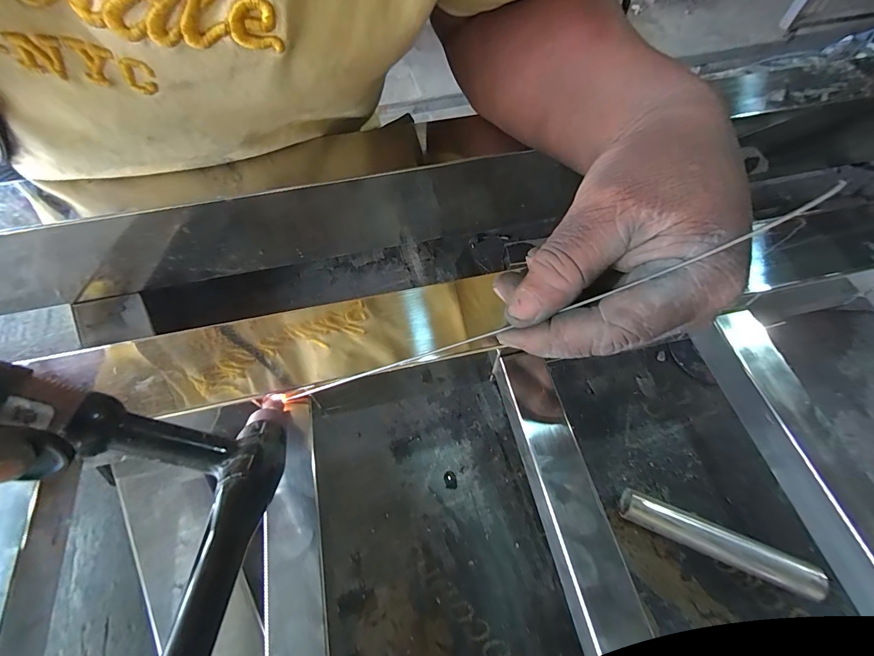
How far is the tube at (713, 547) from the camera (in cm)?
26.2
